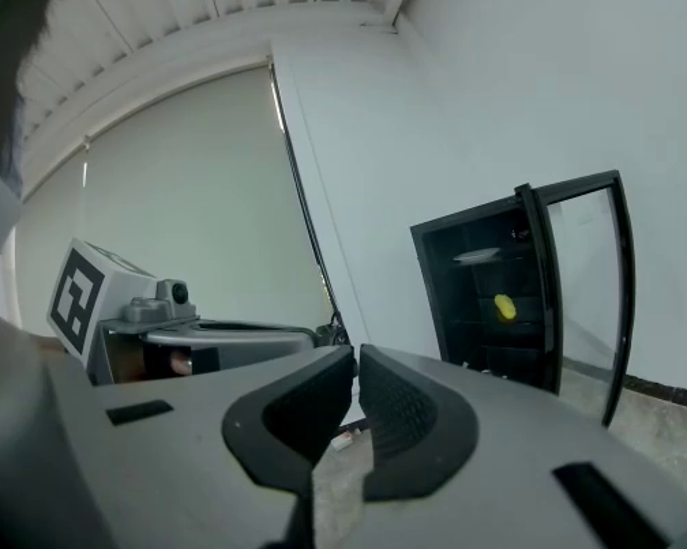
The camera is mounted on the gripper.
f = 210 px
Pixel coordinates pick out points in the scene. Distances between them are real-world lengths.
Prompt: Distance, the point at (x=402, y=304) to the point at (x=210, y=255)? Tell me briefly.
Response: roughly 1109 mm

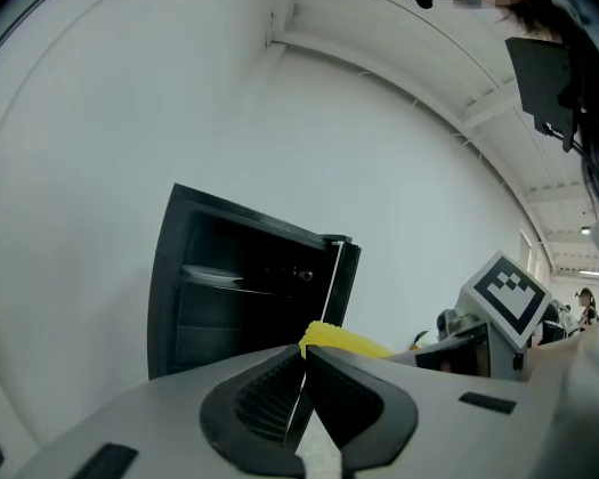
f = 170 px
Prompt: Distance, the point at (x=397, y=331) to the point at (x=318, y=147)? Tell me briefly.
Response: roughly 1451 mm

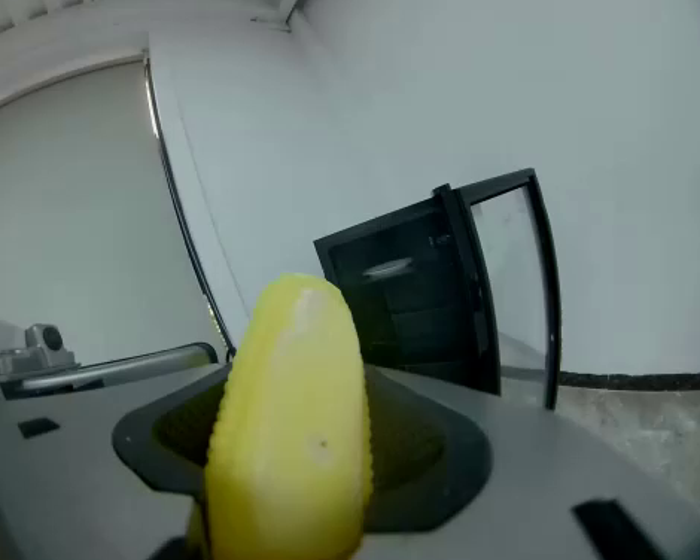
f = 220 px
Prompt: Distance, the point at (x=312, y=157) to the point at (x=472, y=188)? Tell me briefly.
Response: roughly 938 mm

